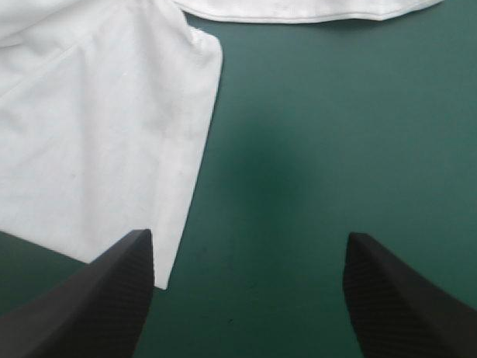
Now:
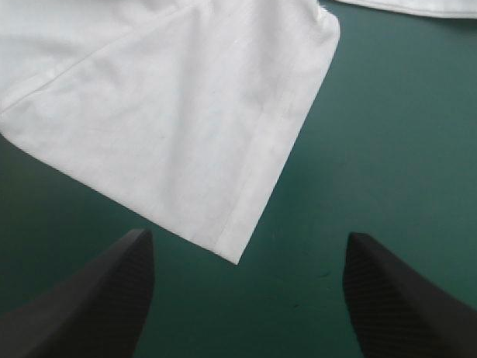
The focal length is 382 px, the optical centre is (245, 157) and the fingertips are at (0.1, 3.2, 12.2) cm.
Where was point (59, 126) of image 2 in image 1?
out of view
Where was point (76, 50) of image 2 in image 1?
out of view
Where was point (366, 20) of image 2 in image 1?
[245, 35]
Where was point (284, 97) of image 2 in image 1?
[181, 120]
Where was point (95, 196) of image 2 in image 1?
[21, 244]
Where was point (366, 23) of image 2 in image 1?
[246, 38]
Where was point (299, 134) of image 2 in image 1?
[204, 153]
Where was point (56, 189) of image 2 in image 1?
out of view
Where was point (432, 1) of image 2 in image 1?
[303, 8]
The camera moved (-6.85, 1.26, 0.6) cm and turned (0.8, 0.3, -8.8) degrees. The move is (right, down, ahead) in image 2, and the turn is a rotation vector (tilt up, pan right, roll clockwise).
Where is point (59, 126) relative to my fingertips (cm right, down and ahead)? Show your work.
In image 1: out of view, so can't triangulate
Depth by eye ~ 27.6 cm
Right of the camera = (x - centre x) * depth / focal length = (59 - 245) * 27.6 / 382 = -13.4 cm
Down from the camera = (y - centre y) * depth / focal length = (126 - 157) * 27.6 / 382 = -2.2 cm
From the fingertips = (right, down, depth) - fingertips = (-13.4, -2.2, 27.6) - (0.1, 3.2, 12.2) = (-13.5, -5.4, 15.4) cm
If I closed now, would that point be between the fingertips? no
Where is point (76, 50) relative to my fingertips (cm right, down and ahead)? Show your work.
In image 1: out of view, so can't triangulate
Depth by eye ~ 26.9 cm
Right of the camera ~ -11.7 cm
Down from the camera ~ -7.5 cm
From the fingertips = (right, down, depth) - fingertips = (-11.7, -7.5, 26.9) - (0.1, 3.2, 12.2) = (-11.8, -10.7, 14.7) cm
If I closed now, would that point be between the fingertips? no
